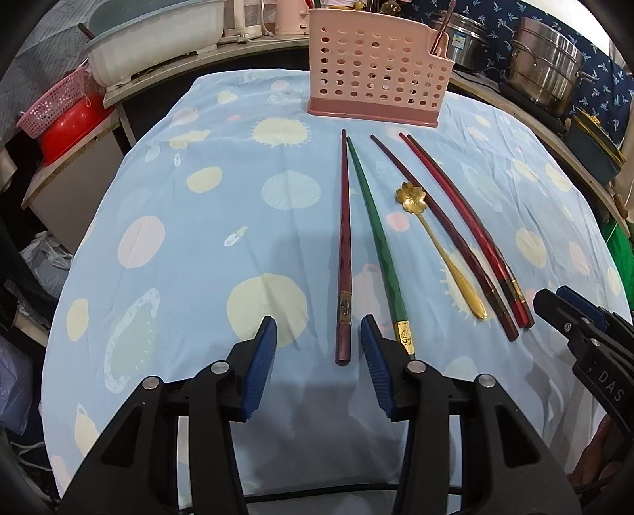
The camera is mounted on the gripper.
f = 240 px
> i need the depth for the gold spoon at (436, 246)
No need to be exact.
0.16 meters
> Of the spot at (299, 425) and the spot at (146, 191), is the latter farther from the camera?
yes
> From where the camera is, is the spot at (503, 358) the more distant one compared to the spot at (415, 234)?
no
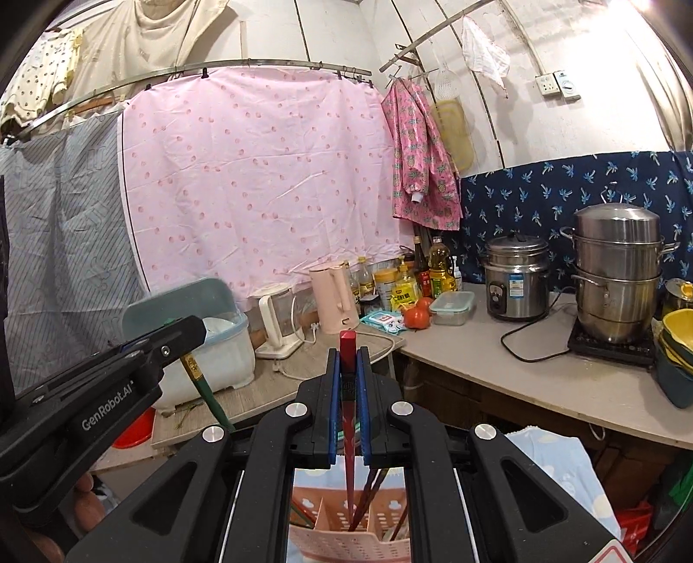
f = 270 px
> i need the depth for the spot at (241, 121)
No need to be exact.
0.81 meters
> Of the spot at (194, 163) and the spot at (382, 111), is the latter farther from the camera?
yes
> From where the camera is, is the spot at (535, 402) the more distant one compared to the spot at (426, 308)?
no
